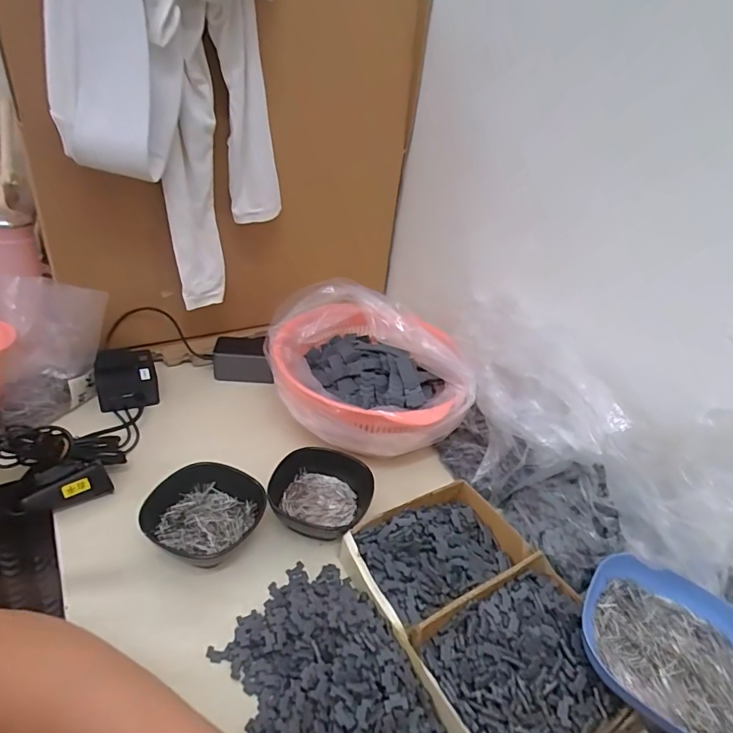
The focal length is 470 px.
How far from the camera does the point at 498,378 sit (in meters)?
0.519

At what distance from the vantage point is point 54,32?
1.926ft

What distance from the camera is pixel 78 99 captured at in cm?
63.4

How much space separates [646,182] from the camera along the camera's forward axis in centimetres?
72.1

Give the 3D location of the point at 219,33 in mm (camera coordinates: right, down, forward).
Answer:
(-164, -370, 517)

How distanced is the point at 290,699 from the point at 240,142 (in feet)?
1.944

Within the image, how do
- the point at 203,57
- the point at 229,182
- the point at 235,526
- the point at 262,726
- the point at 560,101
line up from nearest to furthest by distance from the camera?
the point at 262,726 < the point at 235,526 < the point at 203,57 < the point at 229,182 < the point at 560,101

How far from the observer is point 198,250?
0.624 metres

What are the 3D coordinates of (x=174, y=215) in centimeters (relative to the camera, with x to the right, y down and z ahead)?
(-24.7, -19.3, 59.7)

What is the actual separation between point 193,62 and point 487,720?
70.9 cm

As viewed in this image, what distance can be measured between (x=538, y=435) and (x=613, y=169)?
0.485 m

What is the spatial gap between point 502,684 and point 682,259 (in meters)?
0.684

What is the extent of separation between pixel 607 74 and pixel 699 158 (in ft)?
0.615

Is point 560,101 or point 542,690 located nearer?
point 542,690

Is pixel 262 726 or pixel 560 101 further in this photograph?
pixel 560 101

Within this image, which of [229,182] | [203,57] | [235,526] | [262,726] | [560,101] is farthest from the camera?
[560,101]

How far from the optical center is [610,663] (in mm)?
380

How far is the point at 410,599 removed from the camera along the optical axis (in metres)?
0.424

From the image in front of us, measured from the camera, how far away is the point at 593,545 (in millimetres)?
473

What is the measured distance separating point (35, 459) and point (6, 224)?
0.318 metres

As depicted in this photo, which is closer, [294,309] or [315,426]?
[315,426]

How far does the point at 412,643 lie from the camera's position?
1.235 feet

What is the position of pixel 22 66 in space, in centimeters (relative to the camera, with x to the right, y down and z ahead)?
(-35.1, -30.6, 47.6)
